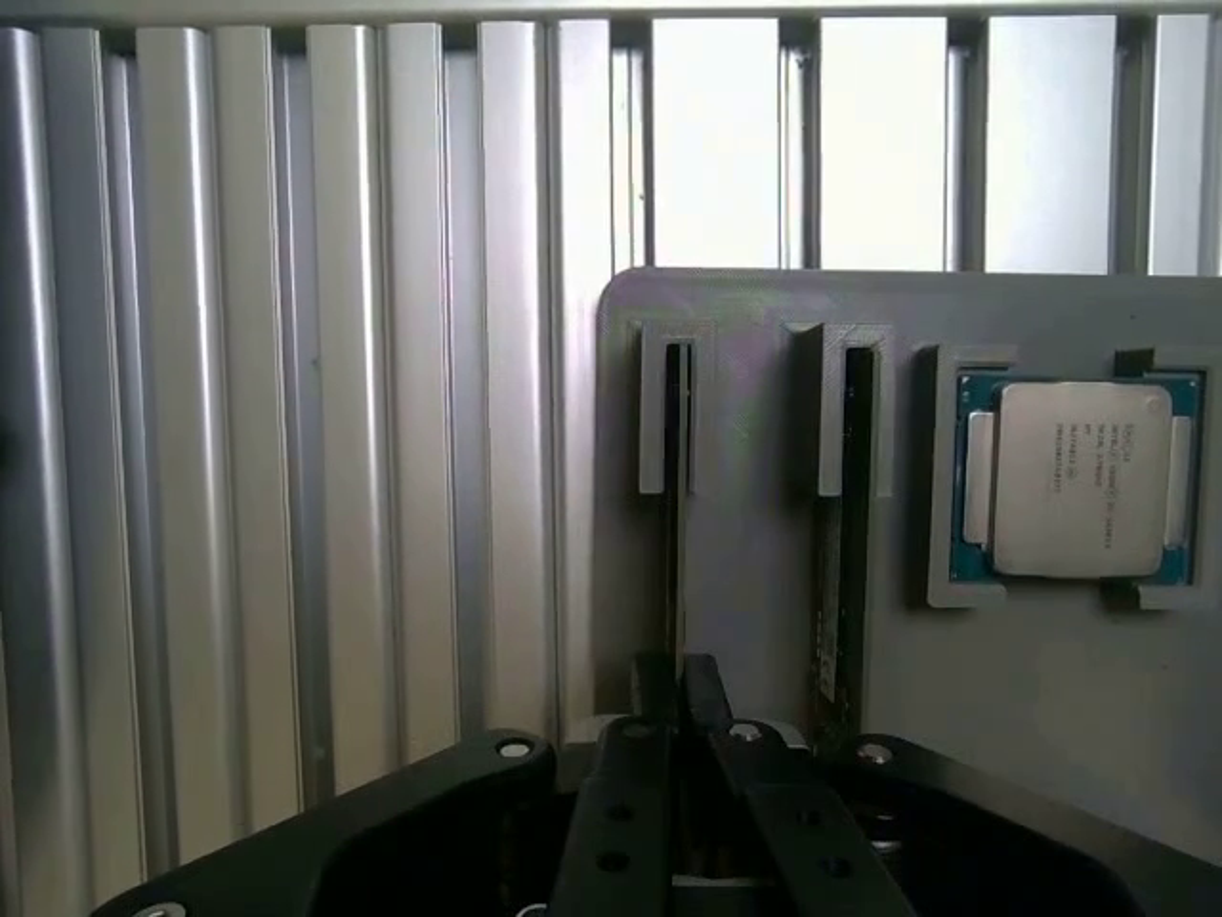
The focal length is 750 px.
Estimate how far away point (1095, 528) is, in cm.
16.0
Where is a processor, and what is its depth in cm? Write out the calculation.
Position in the image: (1064, 478)
Opposite edges: (955, 475), (1191, 479)
Apparent span = √((1191 − 955)² + (479 − 475)²) = 236 px
Physical span ≈ 5.1 cm
Depth = focal length × physical span / apparent span = 750 × 5.1 / 236 = 16.2 cm
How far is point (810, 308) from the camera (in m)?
0.17
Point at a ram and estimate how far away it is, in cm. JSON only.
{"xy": [671, 478], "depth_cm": 15.7}
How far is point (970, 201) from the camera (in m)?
0.18
